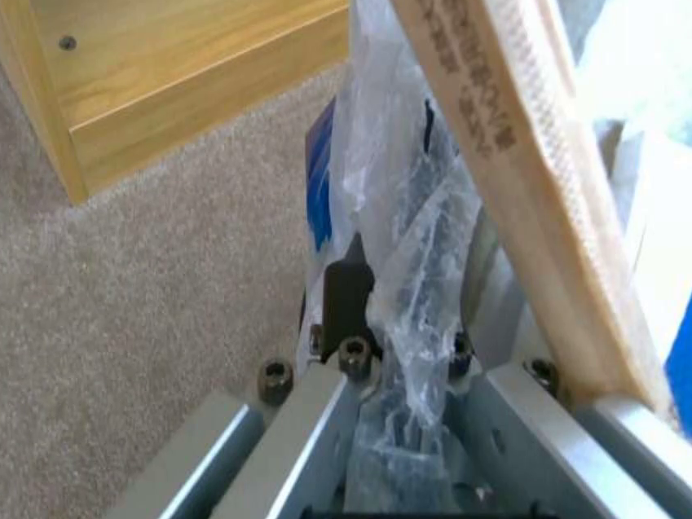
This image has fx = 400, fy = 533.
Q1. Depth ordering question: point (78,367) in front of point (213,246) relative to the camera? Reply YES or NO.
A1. YES

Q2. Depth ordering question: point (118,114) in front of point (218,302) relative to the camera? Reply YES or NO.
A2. YES

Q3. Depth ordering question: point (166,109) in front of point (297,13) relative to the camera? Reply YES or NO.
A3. YES

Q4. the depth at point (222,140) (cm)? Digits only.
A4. 49.2

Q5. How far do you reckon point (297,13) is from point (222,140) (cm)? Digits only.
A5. 14.8

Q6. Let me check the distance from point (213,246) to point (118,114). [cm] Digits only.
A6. 13.7

